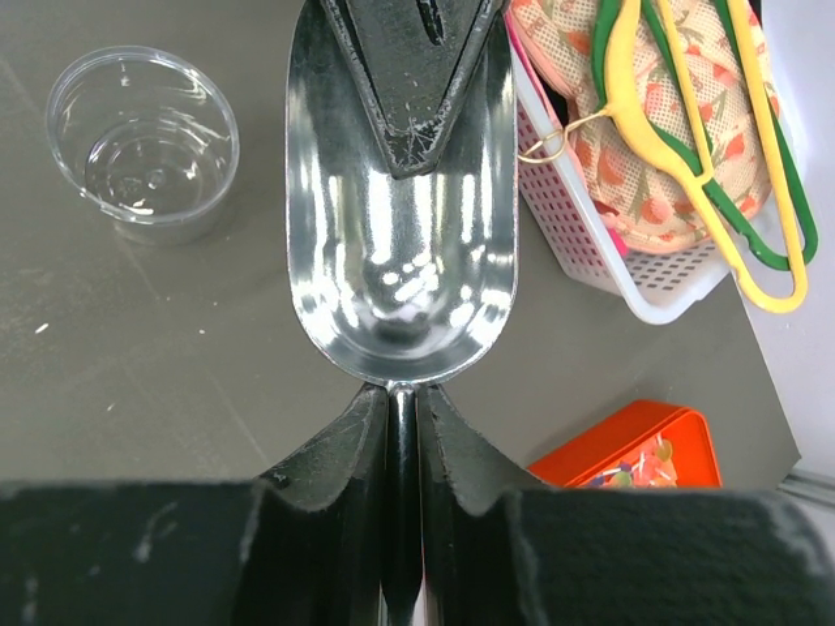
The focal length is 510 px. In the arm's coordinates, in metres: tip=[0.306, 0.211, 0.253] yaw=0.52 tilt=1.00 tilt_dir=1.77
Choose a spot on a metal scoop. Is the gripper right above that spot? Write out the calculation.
Metal scoop: at (401, 264)
Going straight down, the gripper lands at: (257, 358)
Error right in the picture ≈ -0.010 m, after correcting for the viewing angle (in raw pixels, the point is right of the landing spot)
Error up in the picture ≈ 0.032 m
Picture right, in the arm's axes = (cos(yaw), sin(yaw)) = (cos(0.52), sin(0.52)) = (0.868, 0.497)
Picture up, in the arm's axes = (-sin(yaw), cos(yaw)) = (-0.497, 0.868)
Move = error right × picture right + error up × picture up = -0.010 × (0.868, 0.497) + 0.032 × (-0.497, 0.868) = (-0.025, 0.023) m
Target = tip + move = (0.306, 0.211) + (-0.025, 0.023) = (0.281, 0.234) m
Distance to move = √((-0.025)² + 0.023²) = 0.034 m
Lined up (within 0.02 m)? 0.034 ≥ 0.02, so no
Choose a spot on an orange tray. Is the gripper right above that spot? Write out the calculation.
Orange tray: at (602, 449)
Going straight down, the gripper lands at: (257, 358)
Error right in the picture ≈ 0.288 m
Error up in the picture ≈ -0.081 m
Picture right, in the arm's axes = (cos(yaw), sin(yaw)) = (cos(0.52), sin(0.52)) = (0.868, 0.497)
Picture up, in the arm's axes = (-sin(yaw), cos(yaw)) = (-0.497, 0.868)
Move = error right × picture right + error up × picture up = 0.288 × (0.868, 0.497) + (-0.081) × (-0.497, 0.868) = (0.290, 0.073) m
Target = tip + move = (0.306, 0.211) + (0.290, 0.073) = (0.596, 0.284) m
Distance to move = √(0.290² + 0.073²) = 0.299 m
Lined up (within 0.02 m)? 0.299 ≥ 0.02, so no
